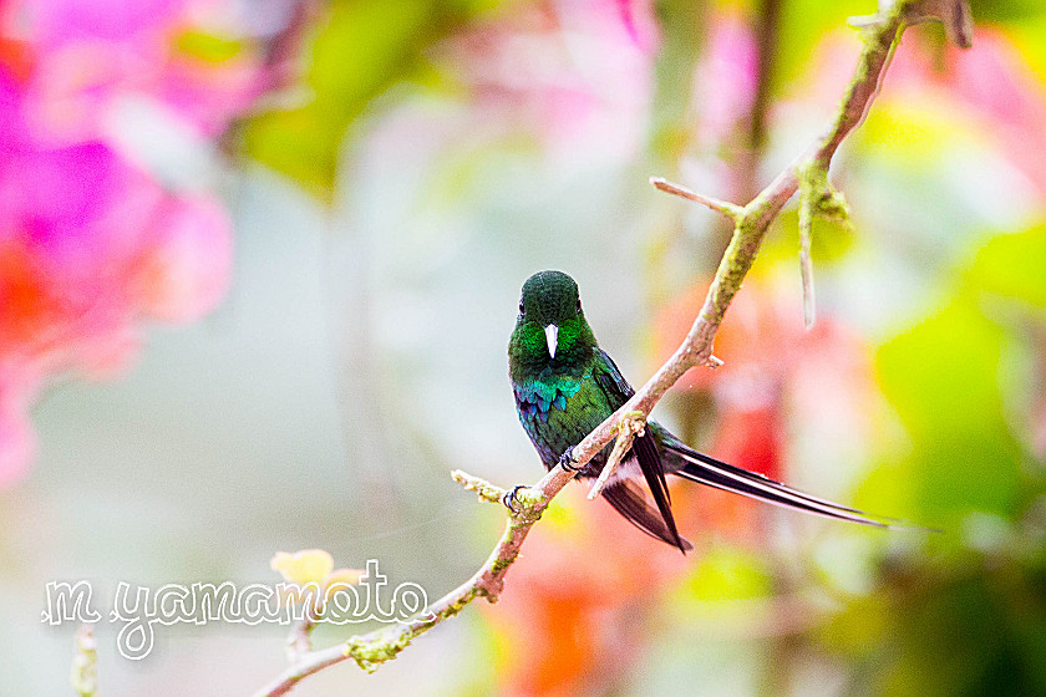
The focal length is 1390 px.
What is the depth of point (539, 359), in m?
0.262
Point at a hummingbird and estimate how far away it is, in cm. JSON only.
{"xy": [594, 395], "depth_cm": 26.2}
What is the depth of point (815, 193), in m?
0.197
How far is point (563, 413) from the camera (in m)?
0.265
